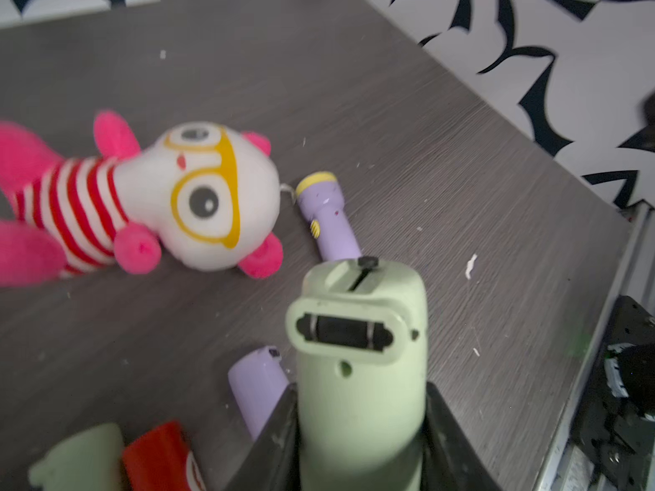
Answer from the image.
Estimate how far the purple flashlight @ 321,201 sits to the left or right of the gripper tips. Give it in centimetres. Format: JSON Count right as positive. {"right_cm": -3.4}
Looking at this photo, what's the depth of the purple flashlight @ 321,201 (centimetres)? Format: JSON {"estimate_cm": 27.8}
